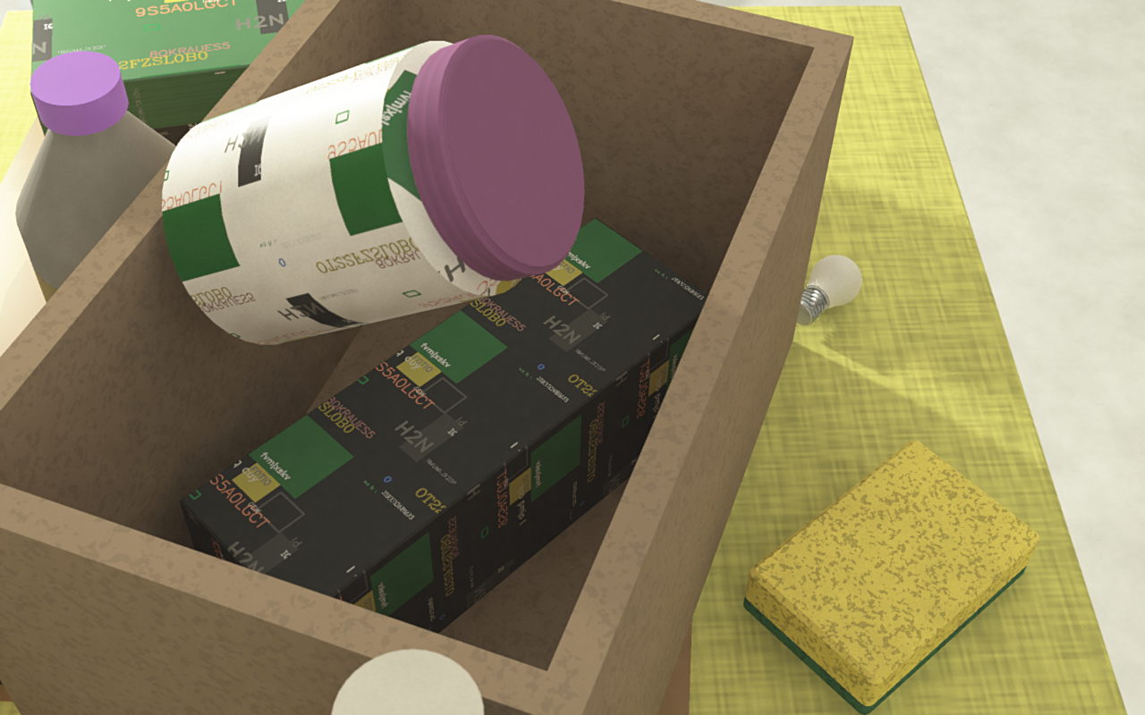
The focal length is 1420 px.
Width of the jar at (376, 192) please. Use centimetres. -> 7.5 centimeters
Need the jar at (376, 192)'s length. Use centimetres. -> 13.3 centimeters
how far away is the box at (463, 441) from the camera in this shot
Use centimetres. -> 51.7 centimeters
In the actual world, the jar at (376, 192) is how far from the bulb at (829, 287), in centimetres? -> 30.7 centimeters
